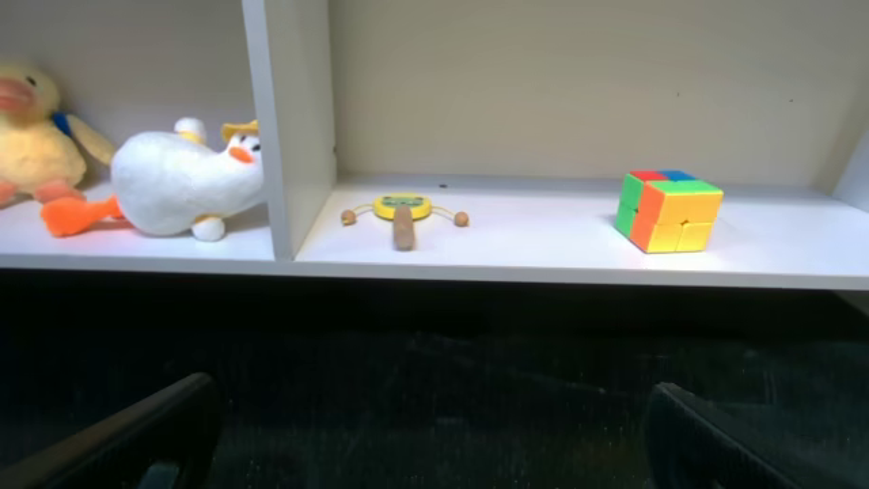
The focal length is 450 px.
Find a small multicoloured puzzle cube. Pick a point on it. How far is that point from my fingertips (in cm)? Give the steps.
Where the fingertips would meet: at (433, 385), depth: about 9.9 cm
Small multicoloured puzzle cube: at (671, 203), depth: about 31.9 cm
Forward = object depth - fingertip depth = 31.9 - 9.9 = 22.0 cm
Right of the fingertips: about 17.2 cm
Down from the fingertips: about -6.4 cm
Distance = sqrt(forward^2 + right^2 + down^2) = sqrt(22.0^2 + 17.2^2 + (-6.4)^2) = 28.6 cm
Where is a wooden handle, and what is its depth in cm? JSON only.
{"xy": [402, 222], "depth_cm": 34.6}
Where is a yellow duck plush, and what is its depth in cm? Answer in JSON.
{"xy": [41, 156], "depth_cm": 37.6}
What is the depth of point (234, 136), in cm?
33.5
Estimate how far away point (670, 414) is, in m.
0.088
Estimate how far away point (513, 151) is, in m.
0.476
